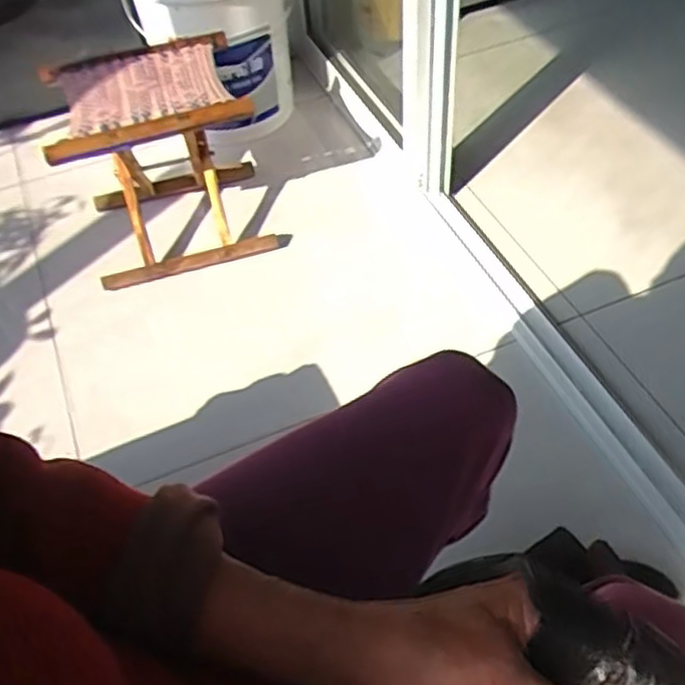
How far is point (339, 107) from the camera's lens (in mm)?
1566

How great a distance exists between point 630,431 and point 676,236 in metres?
0.449

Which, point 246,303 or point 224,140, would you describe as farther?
point 224,140

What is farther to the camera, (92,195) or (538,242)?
(92,195)

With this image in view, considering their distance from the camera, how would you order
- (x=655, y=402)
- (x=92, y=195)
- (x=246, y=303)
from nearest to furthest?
(x=655, y=402)
(x=246, y=303)
(x=92, y=195)

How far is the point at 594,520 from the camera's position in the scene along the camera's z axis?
98.1 centimetres

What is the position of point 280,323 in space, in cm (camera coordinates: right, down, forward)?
(-10.6, -3.2, 125.4)

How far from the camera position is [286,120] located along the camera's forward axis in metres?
1.574

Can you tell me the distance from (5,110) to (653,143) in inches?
52.95

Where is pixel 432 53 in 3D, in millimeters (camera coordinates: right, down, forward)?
(147, -472, 1190)

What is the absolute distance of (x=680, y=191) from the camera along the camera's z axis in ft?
4.447

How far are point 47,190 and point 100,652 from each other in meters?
1.369

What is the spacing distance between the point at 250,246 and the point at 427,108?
0.402m

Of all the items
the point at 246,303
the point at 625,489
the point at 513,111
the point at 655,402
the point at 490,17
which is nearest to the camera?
the point at 625,489

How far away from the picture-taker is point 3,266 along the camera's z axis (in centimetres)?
133.3

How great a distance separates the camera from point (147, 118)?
3.554ft

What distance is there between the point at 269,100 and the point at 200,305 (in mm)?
500

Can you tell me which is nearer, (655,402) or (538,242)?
(655,402)

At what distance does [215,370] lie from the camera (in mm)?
1223

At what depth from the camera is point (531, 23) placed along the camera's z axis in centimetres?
169.3

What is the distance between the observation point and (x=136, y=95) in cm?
114.3

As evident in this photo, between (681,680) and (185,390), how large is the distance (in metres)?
1.007

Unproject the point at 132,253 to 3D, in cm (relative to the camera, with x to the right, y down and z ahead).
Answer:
(-36.2, -15.3, 125.5)
